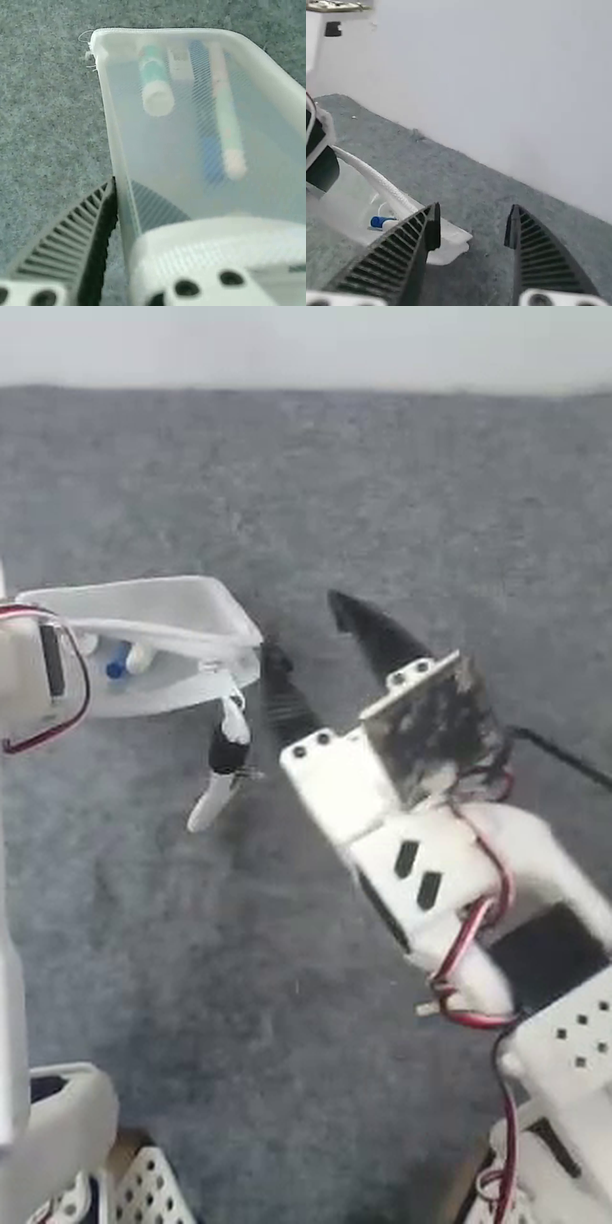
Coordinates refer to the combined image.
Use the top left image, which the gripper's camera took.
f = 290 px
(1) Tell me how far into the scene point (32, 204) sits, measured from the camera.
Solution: 23.8 cm.
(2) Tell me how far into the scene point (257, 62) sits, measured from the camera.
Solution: 22.1 cm.
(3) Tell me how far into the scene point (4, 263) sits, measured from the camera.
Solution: 23.4 cm.
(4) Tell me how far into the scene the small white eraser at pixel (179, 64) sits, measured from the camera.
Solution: 20.4 cm.
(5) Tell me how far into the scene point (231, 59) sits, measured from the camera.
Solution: 22.3 cm.
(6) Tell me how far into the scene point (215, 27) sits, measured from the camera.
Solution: 26.0 cm.
